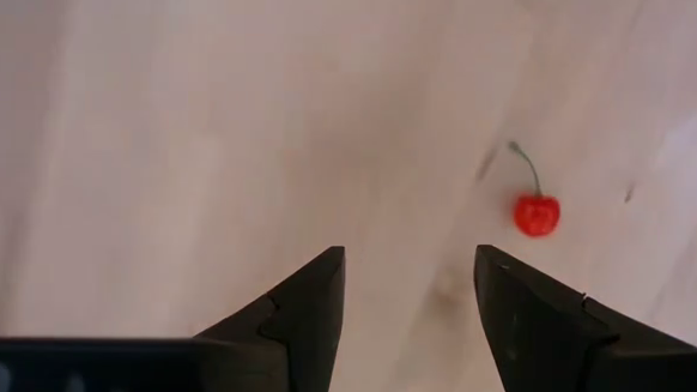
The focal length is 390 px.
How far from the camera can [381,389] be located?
0.862ft

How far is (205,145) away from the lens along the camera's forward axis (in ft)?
0.74

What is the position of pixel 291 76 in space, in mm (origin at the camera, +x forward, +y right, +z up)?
(217, -31, 67)

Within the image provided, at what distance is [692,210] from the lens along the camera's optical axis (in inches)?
9.06

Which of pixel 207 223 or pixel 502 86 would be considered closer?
pixel 502 86

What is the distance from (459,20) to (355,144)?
88 mm

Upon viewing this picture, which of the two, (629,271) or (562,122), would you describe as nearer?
(562,122)

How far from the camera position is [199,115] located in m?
0.22

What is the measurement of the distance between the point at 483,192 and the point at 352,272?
0.09 meters

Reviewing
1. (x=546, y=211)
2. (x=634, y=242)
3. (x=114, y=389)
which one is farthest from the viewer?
(x=634, y=242)

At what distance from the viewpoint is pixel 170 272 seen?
245 mm

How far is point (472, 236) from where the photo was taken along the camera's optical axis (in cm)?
23.6

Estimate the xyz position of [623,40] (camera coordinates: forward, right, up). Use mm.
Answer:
(208, 154, 87)

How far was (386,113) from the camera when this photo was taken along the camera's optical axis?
0.22 meters

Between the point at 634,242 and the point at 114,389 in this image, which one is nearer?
the point at 114,389

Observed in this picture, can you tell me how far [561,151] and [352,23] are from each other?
0.14 meters

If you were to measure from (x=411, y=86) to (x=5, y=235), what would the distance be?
0.851 feet

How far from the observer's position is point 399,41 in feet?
0.69

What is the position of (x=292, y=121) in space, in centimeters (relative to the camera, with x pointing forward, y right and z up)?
(22.2, -3.1, 4.2)

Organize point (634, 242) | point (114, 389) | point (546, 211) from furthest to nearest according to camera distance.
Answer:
point (634, 242)
point (546, 211)
point (114, 389)

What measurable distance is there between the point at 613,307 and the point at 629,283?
0.061 ft

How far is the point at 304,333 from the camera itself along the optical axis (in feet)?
0.22

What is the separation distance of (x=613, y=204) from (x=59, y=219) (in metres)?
0.34
